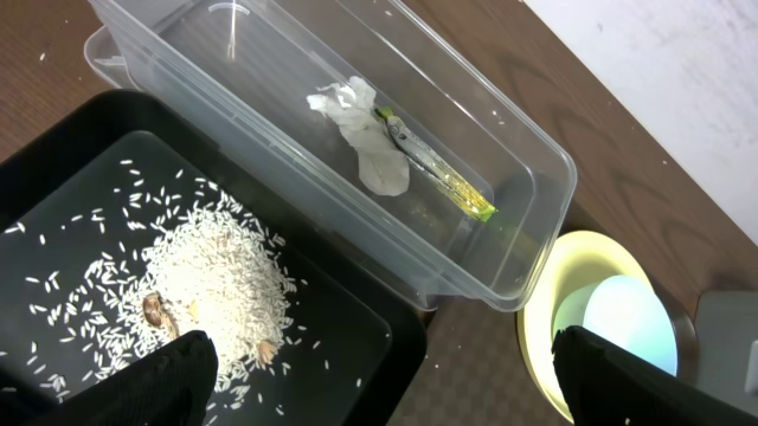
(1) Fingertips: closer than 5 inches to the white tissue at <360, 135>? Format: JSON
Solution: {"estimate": false}
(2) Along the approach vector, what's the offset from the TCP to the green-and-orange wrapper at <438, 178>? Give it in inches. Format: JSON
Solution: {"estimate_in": 9}
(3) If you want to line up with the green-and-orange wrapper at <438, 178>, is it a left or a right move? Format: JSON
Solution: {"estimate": "right"}
